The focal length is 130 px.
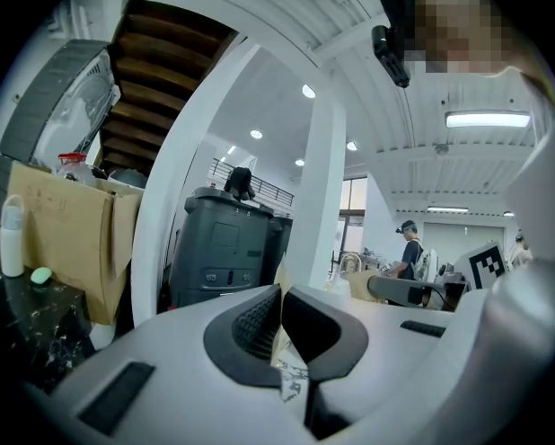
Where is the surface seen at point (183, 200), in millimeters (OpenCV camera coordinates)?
(-1274, -300, 1616)

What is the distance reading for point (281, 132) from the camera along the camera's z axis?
5322 mm

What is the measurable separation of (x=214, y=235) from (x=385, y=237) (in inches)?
235.50

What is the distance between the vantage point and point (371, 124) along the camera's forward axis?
145.4cm

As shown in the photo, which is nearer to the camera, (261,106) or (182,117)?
(182,117)

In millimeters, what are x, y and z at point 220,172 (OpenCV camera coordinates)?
(-2512, -2209, 5497)

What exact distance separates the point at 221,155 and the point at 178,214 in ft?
16.873

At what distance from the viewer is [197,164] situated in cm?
163.6

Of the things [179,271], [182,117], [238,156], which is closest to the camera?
[182,117]

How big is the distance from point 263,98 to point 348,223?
6.113 metres

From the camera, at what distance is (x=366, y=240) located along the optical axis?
16.321 feet

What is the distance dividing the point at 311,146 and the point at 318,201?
0.499 meters

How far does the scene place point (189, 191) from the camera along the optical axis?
1.636 meters

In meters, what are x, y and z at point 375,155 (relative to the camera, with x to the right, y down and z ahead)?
(1.813, -1.221, 2.016)

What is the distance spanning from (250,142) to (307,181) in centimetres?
622.3

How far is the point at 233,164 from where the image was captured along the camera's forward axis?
6.035 meters

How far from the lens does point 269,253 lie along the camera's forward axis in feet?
4.162

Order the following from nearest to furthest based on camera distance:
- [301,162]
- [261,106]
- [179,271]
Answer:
[179,271] → [261,106] → [301,162]

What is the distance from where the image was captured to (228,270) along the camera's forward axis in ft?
2.476

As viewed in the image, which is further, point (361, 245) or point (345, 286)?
point (361, 245)

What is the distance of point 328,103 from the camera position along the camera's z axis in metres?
0.915

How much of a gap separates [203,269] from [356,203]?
6.358 meters

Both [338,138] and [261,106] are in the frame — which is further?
[261,106]
